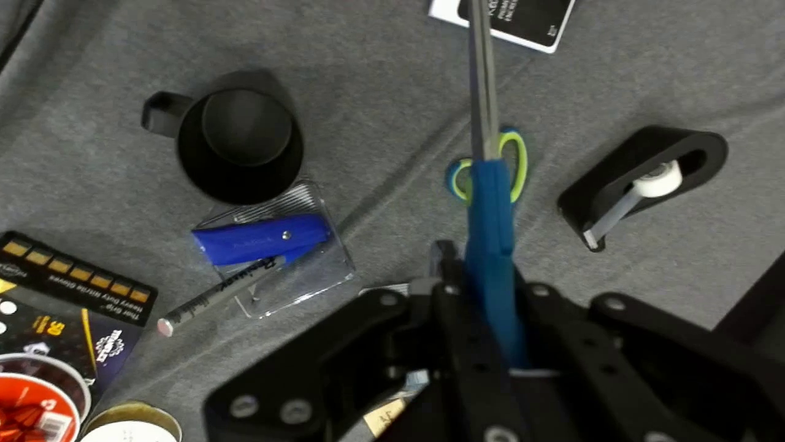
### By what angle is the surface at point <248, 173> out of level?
83 deg

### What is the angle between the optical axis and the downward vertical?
28 deg

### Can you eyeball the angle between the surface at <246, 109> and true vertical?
83 deg

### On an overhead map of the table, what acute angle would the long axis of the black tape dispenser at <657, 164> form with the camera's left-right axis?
33 deg

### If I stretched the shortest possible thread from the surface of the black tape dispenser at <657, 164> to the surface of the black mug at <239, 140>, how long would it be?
281 mm

